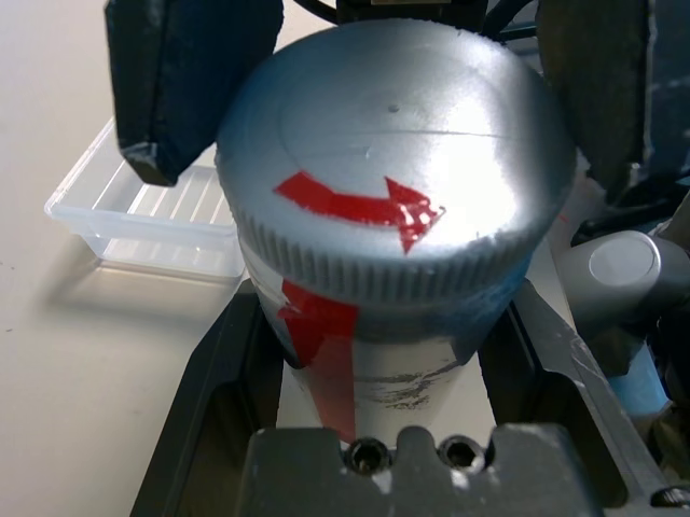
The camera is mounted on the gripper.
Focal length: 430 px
Of the silver-grey bottle at x=383, y=362 and point x=101, y=259, the one in front from the camera's view is the silver-grey bottle at x=383, y=362.
Of point x=67, y=347 and point x=198, y=425, the one in front from the camera's view is point x=198, y=425.
Of point x=66, y=296 and point x=369, y=338, the one in front from the camera's view is point x=369, y=338.
